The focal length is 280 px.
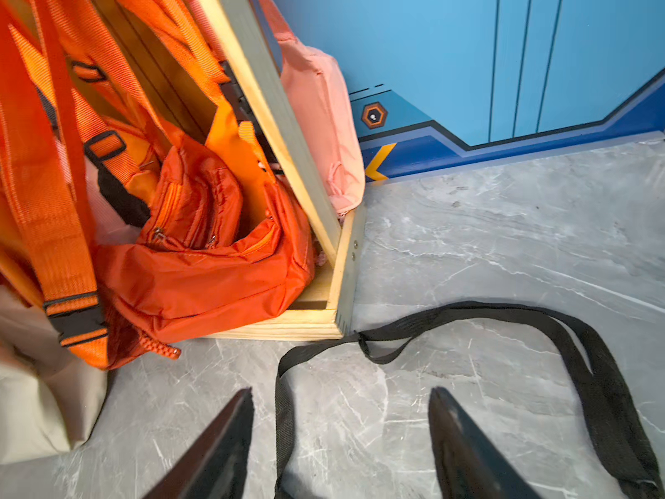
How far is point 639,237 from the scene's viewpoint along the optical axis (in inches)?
12.45

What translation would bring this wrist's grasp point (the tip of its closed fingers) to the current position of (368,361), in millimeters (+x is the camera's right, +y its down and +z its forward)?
(40, 76, 241)

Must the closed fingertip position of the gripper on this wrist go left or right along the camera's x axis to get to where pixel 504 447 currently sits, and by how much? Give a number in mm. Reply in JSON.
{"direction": "right", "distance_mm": 151}

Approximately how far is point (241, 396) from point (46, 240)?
0.295m

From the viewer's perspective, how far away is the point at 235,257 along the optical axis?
0.376m

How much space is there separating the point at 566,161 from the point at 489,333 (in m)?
0.306

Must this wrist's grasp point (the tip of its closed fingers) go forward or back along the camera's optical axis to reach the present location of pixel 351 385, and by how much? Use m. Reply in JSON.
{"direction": "forward", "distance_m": 0.231}

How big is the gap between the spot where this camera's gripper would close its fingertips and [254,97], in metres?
0.243

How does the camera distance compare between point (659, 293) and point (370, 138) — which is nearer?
point (659, 293)

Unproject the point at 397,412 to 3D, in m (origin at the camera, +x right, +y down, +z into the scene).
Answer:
(0.069, 0.159, 0.294)

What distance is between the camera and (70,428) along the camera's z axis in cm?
39.6

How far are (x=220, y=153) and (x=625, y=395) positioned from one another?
46.6 cm

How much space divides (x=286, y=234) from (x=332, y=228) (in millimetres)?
72

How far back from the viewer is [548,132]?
456 mm

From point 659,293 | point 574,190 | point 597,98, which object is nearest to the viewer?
point 659,293

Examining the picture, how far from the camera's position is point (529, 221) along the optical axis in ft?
1.242

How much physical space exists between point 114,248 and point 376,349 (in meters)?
0.325

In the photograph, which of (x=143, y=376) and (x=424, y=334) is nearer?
(x=424, y=334)

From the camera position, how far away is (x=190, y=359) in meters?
0.429

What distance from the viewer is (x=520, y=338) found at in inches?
11.66

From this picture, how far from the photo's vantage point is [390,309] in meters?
0.369

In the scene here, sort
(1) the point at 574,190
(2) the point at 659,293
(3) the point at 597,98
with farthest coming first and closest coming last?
(3) the point at 597,98, (1) the point at 574,190, (2) the point at 659,293

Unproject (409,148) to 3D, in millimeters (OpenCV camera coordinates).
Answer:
(145, -177, 519)

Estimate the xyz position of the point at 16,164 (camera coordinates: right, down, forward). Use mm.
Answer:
(-252, -63, 229)

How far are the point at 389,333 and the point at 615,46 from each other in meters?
0.475

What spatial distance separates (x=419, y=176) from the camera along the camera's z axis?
51.4cm

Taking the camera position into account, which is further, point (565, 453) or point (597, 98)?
point (597, 98)
